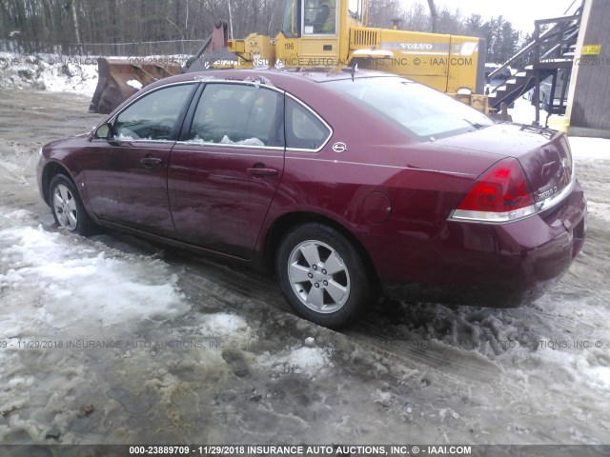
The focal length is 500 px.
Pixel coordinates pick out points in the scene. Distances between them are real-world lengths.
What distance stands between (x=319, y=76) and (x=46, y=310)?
2599 millimetres

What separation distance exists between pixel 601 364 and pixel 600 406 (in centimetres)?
42

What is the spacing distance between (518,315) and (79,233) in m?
4.16

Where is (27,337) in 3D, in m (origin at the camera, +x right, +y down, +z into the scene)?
(-1.81, 0.71, 3.26)

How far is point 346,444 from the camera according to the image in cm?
239

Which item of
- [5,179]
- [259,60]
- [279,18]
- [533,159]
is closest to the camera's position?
[533,159]

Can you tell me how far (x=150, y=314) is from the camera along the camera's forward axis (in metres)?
3.57

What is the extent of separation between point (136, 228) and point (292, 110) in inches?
76.3

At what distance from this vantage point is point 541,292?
2881mm

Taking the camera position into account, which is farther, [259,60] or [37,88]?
[37,88]

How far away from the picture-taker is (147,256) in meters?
4.64

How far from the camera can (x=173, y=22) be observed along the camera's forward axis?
38500 millimetres

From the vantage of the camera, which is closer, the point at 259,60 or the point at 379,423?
the point at 379,423

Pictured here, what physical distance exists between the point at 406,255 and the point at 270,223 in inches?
39.1

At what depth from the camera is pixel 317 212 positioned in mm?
3156

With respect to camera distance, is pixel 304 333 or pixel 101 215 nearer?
pixel 304 333

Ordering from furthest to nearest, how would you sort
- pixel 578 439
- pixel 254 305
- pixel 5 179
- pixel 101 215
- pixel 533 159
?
1. pixel 5 179
2. pixel 101 215
3. pixel 254 305
4. pixel 533 159
5. pixel 578 439

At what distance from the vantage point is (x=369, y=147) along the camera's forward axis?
3.03 meters

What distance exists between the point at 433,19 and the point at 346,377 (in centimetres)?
1747

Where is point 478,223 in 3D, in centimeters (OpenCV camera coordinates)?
(93, -3, 267)

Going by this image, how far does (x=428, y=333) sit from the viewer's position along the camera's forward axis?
335 centimetres

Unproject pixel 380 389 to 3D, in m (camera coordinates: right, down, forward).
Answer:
(0.42, 0.89, 2.77)

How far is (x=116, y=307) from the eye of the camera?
3635 millimetres
